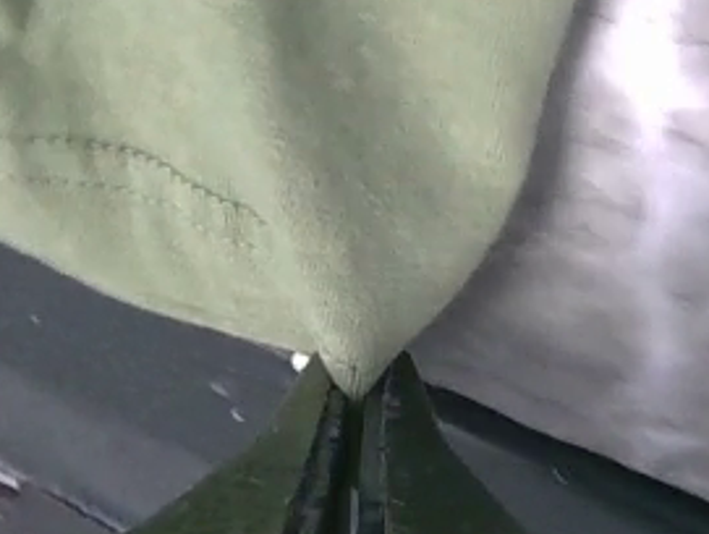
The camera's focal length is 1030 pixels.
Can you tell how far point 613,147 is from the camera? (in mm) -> Its depth is about 118 millimetres.
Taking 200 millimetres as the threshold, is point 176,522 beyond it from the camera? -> no
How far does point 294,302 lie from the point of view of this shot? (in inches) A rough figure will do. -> The camera is 5 inches from point 294,302.
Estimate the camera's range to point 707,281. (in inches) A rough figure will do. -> Roughly 5 inches from the viewpoint.
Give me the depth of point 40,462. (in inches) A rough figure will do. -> Estimated at 8 inches.
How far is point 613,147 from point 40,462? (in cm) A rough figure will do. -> It's about 15 centimetres.
